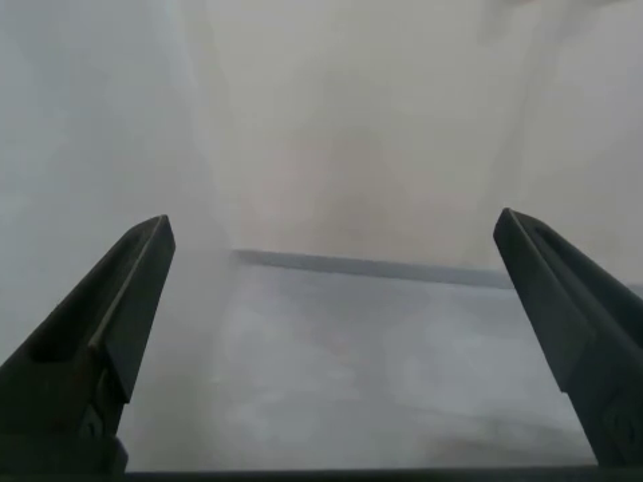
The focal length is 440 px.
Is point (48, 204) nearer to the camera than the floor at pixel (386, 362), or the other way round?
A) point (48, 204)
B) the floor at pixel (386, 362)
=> A
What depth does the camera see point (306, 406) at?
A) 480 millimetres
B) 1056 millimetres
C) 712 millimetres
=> C
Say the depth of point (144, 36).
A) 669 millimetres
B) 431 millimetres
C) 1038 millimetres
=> B
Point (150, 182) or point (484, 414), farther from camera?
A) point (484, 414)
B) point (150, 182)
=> A
